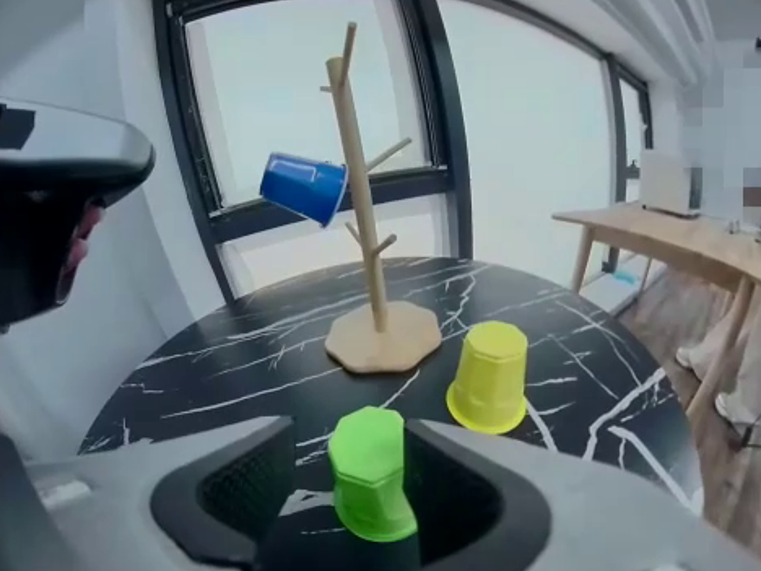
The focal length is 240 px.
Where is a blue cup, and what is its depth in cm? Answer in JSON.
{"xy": [303, 186], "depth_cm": 22.1}
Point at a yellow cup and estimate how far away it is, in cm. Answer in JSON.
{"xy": [490, 376], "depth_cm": 16.3}
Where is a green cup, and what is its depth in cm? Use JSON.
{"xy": [371, 470], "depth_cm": 10.8}
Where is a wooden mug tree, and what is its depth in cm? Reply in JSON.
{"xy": [368, 204], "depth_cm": 26.0}
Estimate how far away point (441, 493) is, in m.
0.07
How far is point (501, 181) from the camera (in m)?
0.95
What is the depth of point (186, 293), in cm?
50.9
